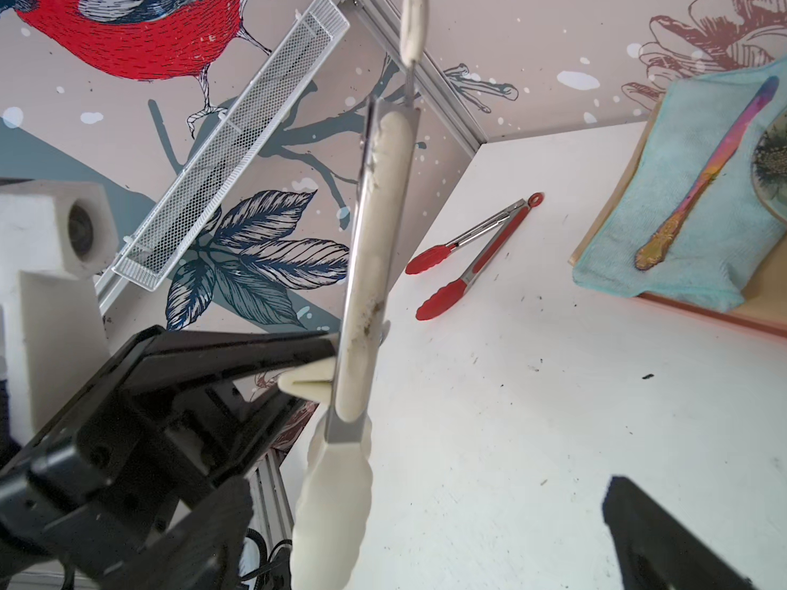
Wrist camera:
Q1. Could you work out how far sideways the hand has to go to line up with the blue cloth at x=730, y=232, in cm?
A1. right 26.1

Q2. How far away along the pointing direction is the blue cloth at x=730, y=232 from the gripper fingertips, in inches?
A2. 9.3

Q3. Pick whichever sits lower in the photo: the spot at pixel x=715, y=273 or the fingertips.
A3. the fingertips

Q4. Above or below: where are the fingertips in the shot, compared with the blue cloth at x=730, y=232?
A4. below

